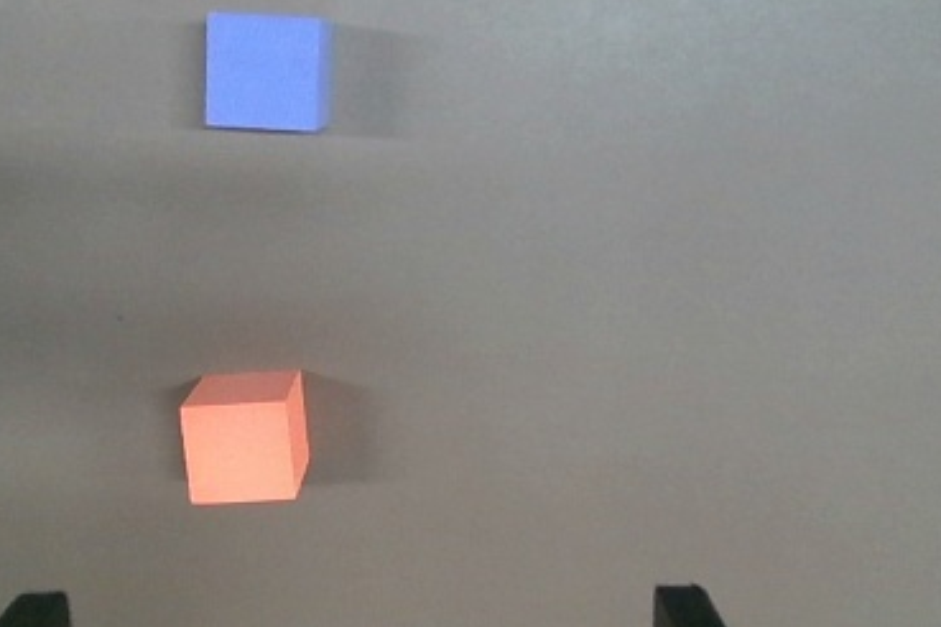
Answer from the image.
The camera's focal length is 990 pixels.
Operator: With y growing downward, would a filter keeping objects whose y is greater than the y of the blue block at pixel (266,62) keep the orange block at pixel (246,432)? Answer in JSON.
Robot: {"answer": "yes"}
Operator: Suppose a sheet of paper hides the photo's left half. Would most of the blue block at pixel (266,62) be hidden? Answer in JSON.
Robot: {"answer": "yes"}
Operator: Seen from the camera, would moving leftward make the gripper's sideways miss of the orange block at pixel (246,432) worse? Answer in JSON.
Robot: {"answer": "no"}
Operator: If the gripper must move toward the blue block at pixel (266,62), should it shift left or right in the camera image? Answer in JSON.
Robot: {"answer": "left"}
